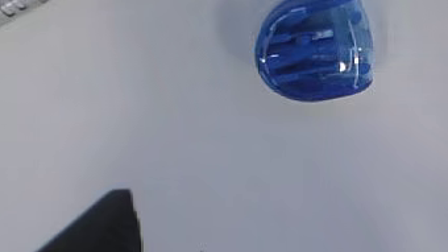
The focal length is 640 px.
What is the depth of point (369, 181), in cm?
25.5
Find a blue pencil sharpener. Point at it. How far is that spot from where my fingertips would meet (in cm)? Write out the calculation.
Where the fingertips would meet: at (308, 205), depth ≈ 12.1 cm
Blue pencil sharpener: at (315, 49), depth ≈ 22.2 cm
Forward = object depth − fingertip depth = 22.2 − 12.1 = 10.1 cm
Right of the fingertips ≈ 0.1 cm
Down from the fingertips ≈ -3.2 cm
Straight-line distance = √(forward² + right² + down²) = √(10.1² + 0.1² + (-3.2)²) = 10.6 cm
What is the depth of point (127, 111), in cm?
24.6
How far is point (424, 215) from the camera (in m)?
0.259
